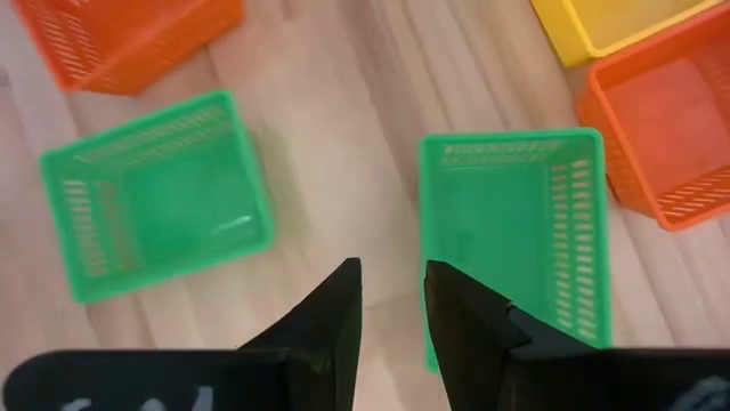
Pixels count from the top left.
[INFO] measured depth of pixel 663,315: 277 millimeters
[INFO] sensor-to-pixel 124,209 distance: 314 millimeters
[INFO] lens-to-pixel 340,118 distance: 303 millimeters
